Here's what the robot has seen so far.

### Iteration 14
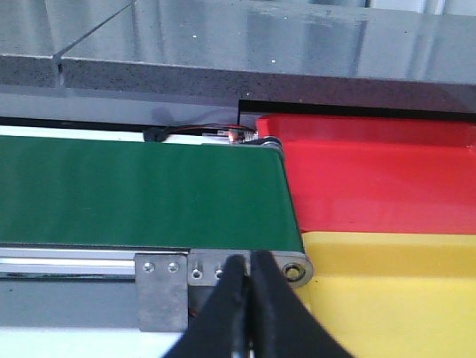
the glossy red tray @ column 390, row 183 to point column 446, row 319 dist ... 0.209 m
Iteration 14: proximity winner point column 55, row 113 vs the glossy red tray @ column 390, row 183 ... The glossy red tray @ column 390, row 183
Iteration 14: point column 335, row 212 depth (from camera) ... 0.451 m

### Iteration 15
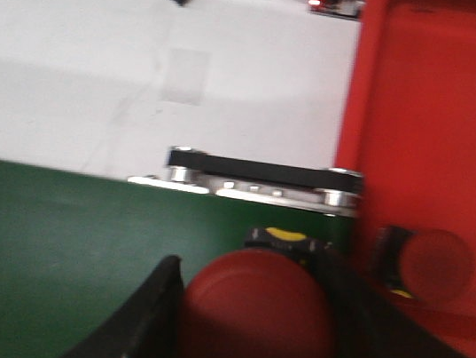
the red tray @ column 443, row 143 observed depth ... 0.309 m

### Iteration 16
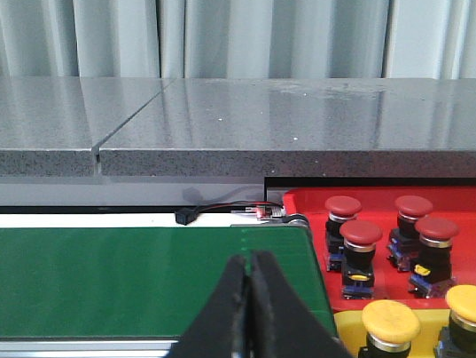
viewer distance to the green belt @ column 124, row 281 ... 0.349 m
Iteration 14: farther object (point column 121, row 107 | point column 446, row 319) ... Point column 121, row 107
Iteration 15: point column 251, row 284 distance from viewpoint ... 0.090 m
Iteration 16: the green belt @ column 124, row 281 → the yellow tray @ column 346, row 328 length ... 0.183 m
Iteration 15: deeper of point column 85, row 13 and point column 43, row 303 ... Point column 85, row 13
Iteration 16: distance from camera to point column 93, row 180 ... 0.605 m
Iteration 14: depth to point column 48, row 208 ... 0.315 m
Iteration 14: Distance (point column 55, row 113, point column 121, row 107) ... 0.090 m
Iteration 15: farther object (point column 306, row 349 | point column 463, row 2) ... Point column 463, row 2
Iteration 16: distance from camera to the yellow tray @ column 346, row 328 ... 0.355 m
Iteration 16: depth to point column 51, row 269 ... 0.366 m
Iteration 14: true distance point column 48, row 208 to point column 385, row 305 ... 0.264 m
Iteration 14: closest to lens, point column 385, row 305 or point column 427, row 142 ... Point column 385, row 305
